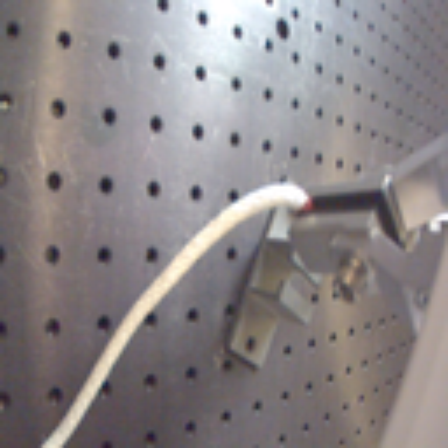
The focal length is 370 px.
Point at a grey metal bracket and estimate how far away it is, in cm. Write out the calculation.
Location: (281, 292)
Opposite edges: (251, 282), (311, 303)
Apparent span = √((311 - 251)² + (303 - 282)²) = 64 px
Real span ≈ 3.6 cm
Depth = focal length · real span / apparent span = 370 · 3.6 / 64 = 20.8 cm
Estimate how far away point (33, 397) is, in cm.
14.4
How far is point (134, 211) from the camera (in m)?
0.173
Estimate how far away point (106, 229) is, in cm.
16.5
